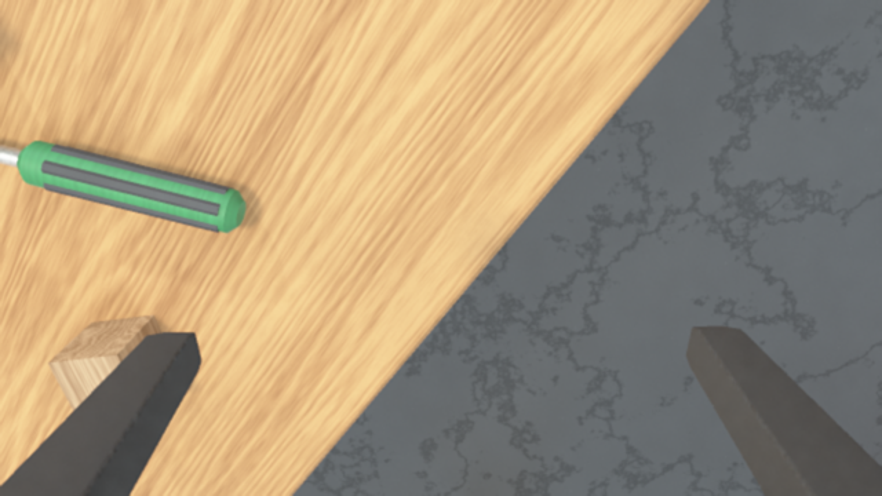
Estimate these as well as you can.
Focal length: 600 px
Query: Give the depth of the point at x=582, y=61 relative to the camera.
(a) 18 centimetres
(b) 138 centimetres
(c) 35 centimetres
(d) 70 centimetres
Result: a
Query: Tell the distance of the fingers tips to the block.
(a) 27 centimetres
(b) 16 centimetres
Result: b
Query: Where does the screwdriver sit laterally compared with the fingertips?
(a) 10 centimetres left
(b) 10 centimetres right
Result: a
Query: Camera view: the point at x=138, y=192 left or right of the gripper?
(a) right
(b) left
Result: b
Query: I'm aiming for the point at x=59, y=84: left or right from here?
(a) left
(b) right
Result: a
